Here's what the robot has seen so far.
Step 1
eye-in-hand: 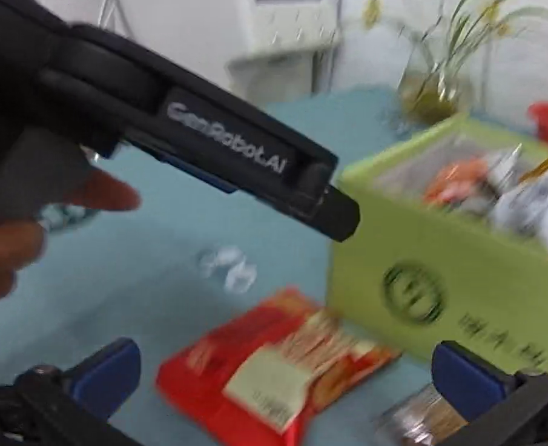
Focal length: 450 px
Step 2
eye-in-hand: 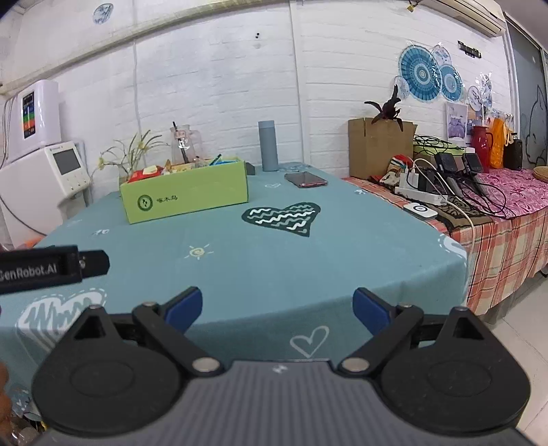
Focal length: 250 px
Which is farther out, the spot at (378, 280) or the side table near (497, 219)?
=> The side table near (497, 219).
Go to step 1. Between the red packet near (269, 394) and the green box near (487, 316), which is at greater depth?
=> The green box.
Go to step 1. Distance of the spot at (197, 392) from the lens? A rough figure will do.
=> Roughly 17 cm.
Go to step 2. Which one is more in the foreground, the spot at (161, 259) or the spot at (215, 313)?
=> The spot at (215, 313).
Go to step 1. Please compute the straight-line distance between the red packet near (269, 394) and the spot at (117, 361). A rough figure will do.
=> Roughly 8 cm.
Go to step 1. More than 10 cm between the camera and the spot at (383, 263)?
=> Yes.
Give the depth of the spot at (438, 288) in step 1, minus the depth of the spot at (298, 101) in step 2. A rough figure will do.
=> -76 cm.
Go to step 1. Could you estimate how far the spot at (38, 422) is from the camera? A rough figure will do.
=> Roughly 7 cm.
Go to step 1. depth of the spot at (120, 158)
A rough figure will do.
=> Roughly 45 cm.
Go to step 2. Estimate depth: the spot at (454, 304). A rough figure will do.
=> Roughly 28 cm.
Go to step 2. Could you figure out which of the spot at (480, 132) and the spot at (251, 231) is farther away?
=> The spot at (480, 132).
